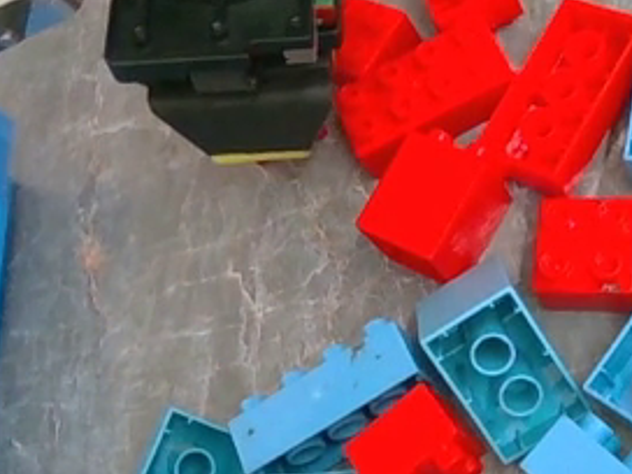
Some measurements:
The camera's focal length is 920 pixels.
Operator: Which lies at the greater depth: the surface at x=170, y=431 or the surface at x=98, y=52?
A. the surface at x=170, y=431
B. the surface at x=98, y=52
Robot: B
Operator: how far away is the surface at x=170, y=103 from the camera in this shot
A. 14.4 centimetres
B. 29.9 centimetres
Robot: B
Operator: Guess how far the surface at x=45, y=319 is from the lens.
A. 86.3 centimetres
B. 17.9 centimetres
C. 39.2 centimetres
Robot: C
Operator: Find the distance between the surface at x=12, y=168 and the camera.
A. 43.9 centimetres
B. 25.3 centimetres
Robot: A
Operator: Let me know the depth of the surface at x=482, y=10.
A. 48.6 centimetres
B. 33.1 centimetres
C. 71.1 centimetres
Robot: B
